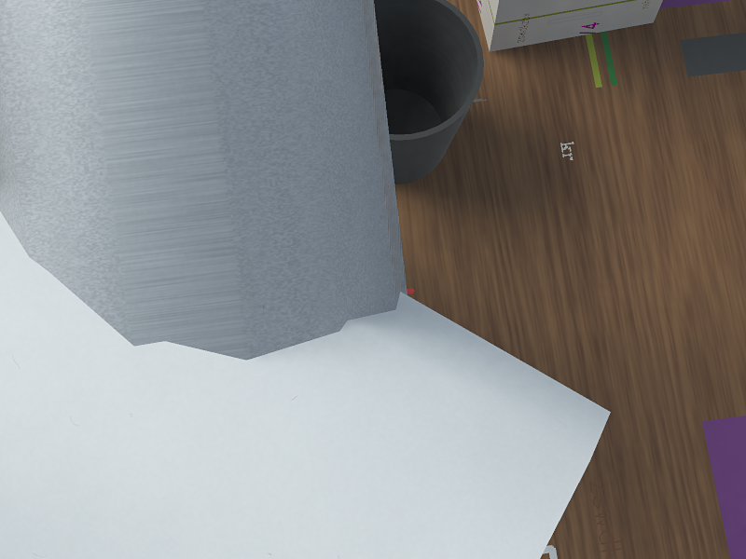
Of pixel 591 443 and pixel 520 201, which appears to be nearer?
pixel 591 443

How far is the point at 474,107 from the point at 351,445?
0.59 m

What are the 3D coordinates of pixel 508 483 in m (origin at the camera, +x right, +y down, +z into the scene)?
(0.020, 0.030, 0.197)

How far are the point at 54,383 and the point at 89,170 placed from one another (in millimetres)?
32

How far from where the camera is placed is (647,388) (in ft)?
2.34

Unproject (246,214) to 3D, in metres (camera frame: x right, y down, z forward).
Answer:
(-0.019, -0.010, 0.199)

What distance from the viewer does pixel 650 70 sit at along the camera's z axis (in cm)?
77.2

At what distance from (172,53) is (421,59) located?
54.7cm

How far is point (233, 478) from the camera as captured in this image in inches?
7.58

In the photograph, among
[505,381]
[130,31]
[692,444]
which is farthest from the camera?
[692,444]

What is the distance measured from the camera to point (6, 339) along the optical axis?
0.20m

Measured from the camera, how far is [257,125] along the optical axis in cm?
20.0

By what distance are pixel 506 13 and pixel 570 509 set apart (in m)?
0.27

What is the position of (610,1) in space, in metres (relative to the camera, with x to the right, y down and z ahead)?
(0.134, -0.157, 0.744)

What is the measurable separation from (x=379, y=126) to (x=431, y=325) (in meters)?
0.04

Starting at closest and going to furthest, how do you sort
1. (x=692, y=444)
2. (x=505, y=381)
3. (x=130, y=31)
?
1. (x=130, y=31)
2. (x=505, y=381)
3. (x=692, y=444)

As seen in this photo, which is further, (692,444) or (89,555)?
(692,444)

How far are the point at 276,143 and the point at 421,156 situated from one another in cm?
50.0

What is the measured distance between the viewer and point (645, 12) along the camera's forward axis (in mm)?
766

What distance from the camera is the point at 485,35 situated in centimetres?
77.8

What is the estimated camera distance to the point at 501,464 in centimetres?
19.9

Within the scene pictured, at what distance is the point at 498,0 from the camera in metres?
0.72

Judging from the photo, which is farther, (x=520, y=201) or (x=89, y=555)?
(x=520, y=201)
